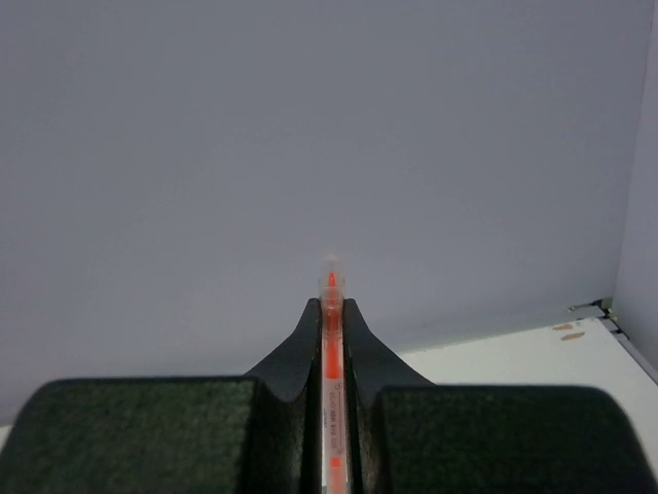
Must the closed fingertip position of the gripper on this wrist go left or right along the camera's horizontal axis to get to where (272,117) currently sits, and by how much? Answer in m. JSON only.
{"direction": "left", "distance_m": 0.069}

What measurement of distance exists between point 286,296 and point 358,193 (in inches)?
7.07

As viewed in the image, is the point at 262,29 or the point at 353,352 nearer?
the point at 353,352

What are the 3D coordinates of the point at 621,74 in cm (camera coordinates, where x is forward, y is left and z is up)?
(43.4, -30.9, 19.4)

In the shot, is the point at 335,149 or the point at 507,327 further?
the point at 507,327

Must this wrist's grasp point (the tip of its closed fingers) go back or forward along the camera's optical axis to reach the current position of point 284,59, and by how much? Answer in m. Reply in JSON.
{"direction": "forward", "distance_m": 0.263}

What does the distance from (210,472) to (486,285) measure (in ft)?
1.912

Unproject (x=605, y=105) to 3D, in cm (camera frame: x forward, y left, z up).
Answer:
(45.0, -30.2, 16.6)

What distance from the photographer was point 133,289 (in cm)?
55.1

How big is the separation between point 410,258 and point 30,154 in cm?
47.0

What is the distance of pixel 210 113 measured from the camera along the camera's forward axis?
438 mm

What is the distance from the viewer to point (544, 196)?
50.3 cm

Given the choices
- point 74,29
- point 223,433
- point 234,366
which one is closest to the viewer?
point 223,433

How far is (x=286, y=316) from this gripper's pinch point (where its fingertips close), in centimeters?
44.5

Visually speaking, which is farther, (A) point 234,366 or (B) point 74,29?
(A) point 234,366

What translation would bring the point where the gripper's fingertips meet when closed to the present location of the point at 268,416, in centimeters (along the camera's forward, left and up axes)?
(-10.9, 0.5, 0.2)

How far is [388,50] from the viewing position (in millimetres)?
413

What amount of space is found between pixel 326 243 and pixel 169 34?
0.285 m

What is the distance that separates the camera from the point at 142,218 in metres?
0.497

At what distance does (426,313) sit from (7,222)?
0.559 m

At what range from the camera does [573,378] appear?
0.482 meters

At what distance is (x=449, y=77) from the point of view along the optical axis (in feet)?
1.405

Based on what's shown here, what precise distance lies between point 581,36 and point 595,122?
0.322ft

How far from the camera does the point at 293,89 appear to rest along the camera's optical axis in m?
0.427

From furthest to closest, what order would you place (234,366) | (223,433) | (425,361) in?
(234,366) > (425,361) > (223,433)

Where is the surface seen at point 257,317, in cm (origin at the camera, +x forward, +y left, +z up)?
(58.2, 11.4, -9.2)

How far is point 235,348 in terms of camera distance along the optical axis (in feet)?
2.005
